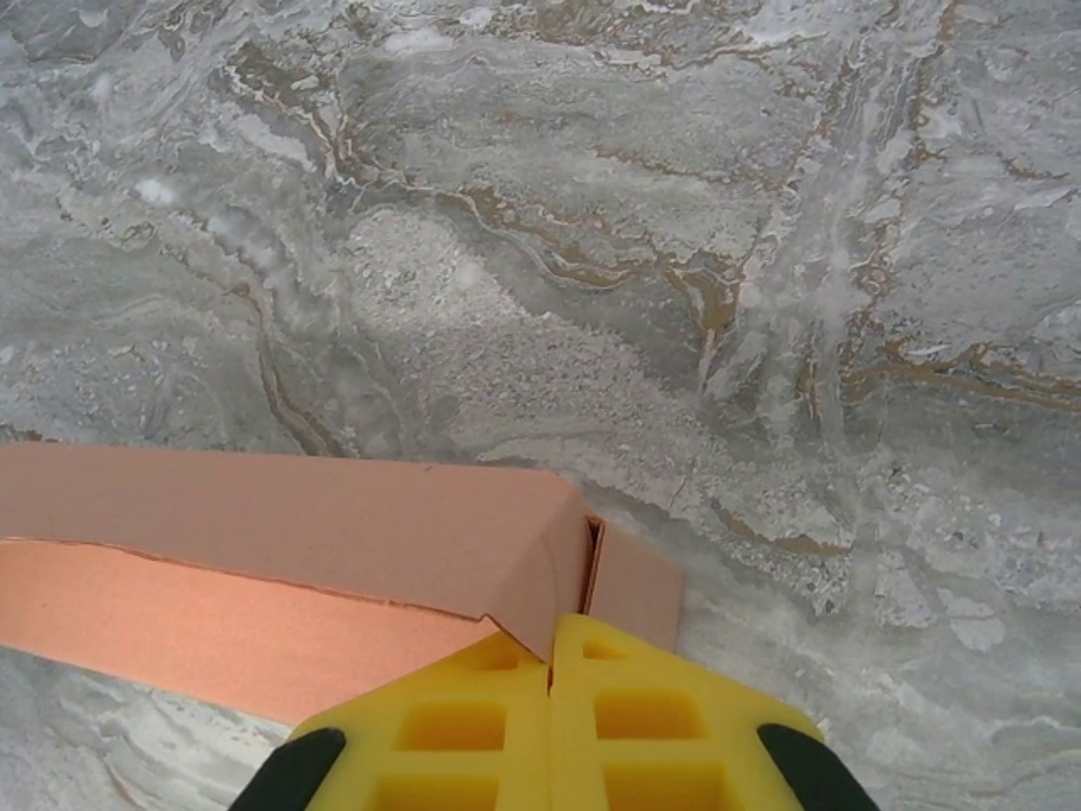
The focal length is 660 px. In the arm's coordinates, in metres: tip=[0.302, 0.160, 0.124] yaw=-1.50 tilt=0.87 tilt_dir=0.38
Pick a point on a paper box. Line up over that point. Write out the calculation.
Paper box: at (289, 526)
Going straight down, the gripper lands at: (679, 660)
Offset right in the image ≈ -0.048 m
Offset up in the image ≈ 0.022 m
Image right, in the arm's axes = (cos(yaw), sin(yaw)) = (cos(-1.50), sin(-1.50)) = (0.071, -0.997)
Image up, in the arm's axes = (-sin(yaw), cos(yaw)) = (0.997, 0.071)
Move = offset right · image right + offset up · image up = -0.048 · (0.071, -0.997) + 0.022 · (0.997, 0.071) = (0.019, 0.049) m
Target = tip + move = (0.302, 0.160) + (0.019, 0.049) = (0.321, 0.209) m
Length of the move = √(0.019² + 0.049²) = 0.053 m
Lined up to begin with (within 0.02 m)? 0.053 ≥ 0.02, so no
